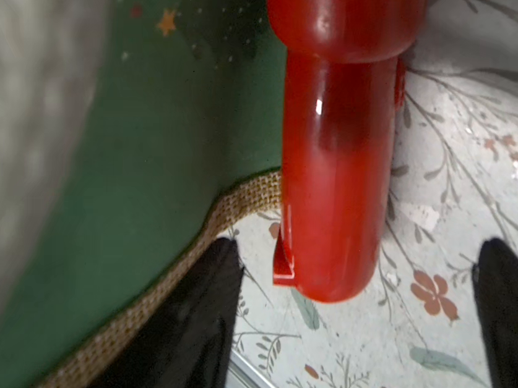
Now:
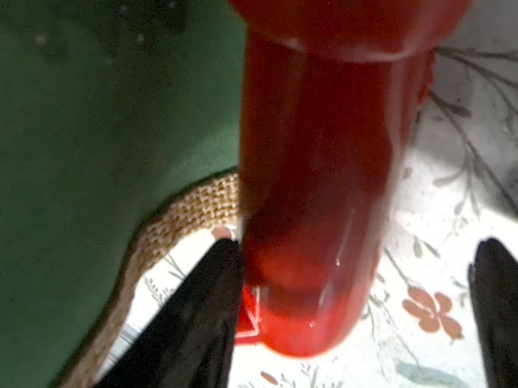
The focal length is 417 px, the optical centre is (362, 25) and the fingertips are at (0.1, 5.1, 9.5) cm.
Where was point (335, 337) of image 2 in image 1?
[353, 286]
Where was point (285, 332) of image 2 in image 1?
[314, 277]
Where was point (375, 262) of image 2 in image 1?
[380, 227]
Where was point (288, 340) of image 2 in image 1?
[316, 285]
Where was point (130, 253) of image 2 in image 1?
[211, 211]
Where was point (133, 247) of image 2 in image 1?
[214, 208]
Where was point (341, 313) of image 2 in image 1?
[355, 264]
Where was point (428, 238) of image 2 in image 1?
[425, 225]
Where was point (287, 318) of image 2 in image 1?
[311, 260]
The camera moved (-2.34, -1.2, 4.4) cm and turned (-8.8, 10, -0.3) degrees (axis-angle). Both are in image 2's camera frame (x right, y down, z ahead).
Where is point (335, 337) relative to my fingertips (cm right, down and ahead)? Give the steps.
Match in image 1: (353, 286)
Lens distortion: small
With the camera's turn undone = (353, 286) rotated by (8.8, -10, 0.3) degrees = (282, 208)
Parallax in y = 208 - 337 = -129 px
Pixels from centre = 208 - 25 = 183 px
Depth = (focal length * move down - pixels from centre * move ahead) / parallax = (417 * (-1.2) - 183 * 4.4) / (-129) = (-500.4 - 805.2) / (-129) = -1305.6 / (-129) = 10.1 cm
Right of the camera ≈ -0.6 cm
Down from the camera ≈ 7.1 cm
Offset = (right, down, depth) - fingertips = (-0.6, 7.1, 10.1) - (0.1, 5.1, 9.5) = (-0.7, 2.0, 0.6) cm
Between the fingers? no
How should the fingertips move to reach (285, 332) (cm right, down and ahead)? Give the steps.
Match in image 1: (314, 277)
Lens distortion: small
With the camera's turn undone = (314, 277) rotated by (8.8, -10, 0.3) degrees = (243, 203)
Parallax in y = 203 - 332 = -129 px
Pixels from centre = 203 - 25 = 178 px
Depth = (focal length * move down - pixels from centre * move ahead) / parallax = (417 * (-1.2) - 178 * 4.4) / (-129) = (-500.4 - 783.2) / (-129) = -1283.6 / (-129) = 10.0 cm
Right of the camera ≈ -1.8 cm
Down from the camera ≈ 6.9 cm
Offset = (right, down, depth) - fingertips = (-1.8, 6.9, 10.0) - (0.1, 5.1, 9.5) = (-1.9, 1.8, 0.5) cm
Between the fingers? maybe
